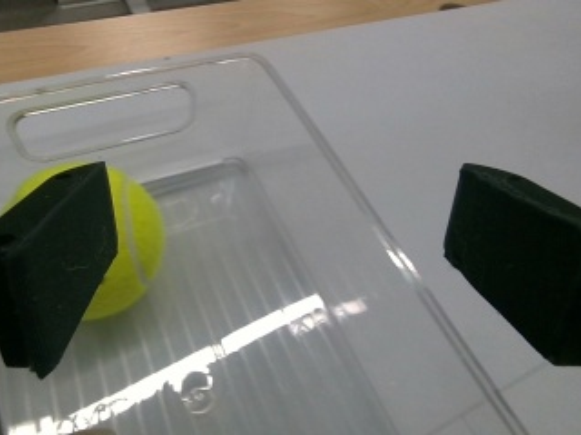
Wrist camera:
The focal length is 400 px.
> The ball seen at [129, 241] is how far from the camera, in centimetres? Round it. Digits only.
15
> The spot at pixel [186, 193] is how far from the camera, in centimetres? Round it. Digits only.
23
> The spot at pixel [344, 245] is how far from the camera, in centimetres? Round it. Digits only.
23
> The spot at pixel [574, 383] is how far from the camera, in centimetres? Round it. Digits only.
21
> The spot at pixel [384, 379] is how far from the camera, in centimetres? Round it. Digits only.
19
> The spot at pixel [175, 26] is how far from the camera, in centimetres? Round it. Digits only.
36
